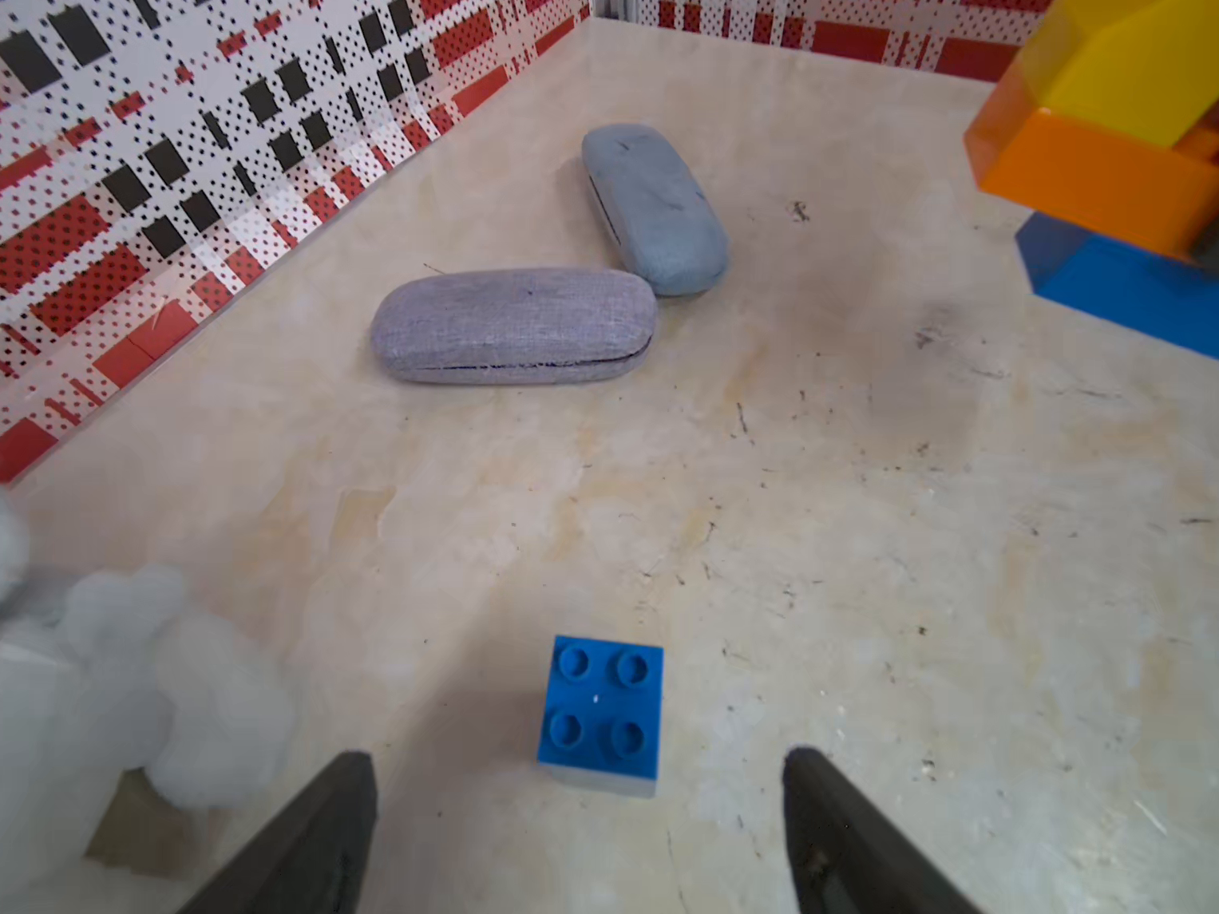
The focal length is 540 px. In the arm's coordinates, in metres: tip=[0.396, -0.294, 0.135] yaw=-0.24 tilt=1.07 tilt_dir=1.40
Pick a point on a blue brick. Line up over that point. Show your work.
Blue brick: at (602, 709)
Where the gripper would land: (617, 822)
Error right in the image ≈ 0.001 m
Error up in the image ≈ 0.020 m
Image right, in the arm's axes = (cos(yaw), sin(yaw)) = (cos(-0.24), sin(-0.24)) = (0.971, -0.238)
Image up, in the arm's axes = (-sin(yaw), cos(yaw)) = (0.238, 0.971)
Move = error right × image right + error up × image up = 0.001 × (0.971, -0.238) + 0.020 × (0.238, 0.971) = (0.006, 0.019) m
Target = tip + move = (0.396, -0.294) + (0.006, 0.019) = (0.402, -0.275) m
Length of the move = √(0.006² + 0.019²) = 0.01992 m
Lined up before moving (within 0.02 m)? 0.01992 < 0.02, so yes
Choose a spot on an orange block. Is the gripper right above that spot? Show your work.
Orange block: at (1125, 167)
Where the gripper would land: (617, 822)
Error right in the image ≈ 0.136 m
Error up in the image ≈ 0.117 m
Image right, in the arm's axes = (cos(yaw), sin(yaw)) = (cos(-0.24), sin(-0.24)) = (0.971, -0.238)
Image up, in the arm's axes = (-sin(yaw), cos(yaw)) = (0.238, 0.971)
Move = error right × image right + error up × image up = 0.136 × (0.971, -0.238) + 0.117 × (0.238, 0.971) = (0.160, 0.081) m
Target = tip + move = (0.396, -0.294) + (0.160, 0.081) = (0.556, -0.213) m
Length of the move = √(0.160² + 0.081²) = 0.179 m
Lined up (within 0.02 m)? 0.179 ≥ 0.02, so no
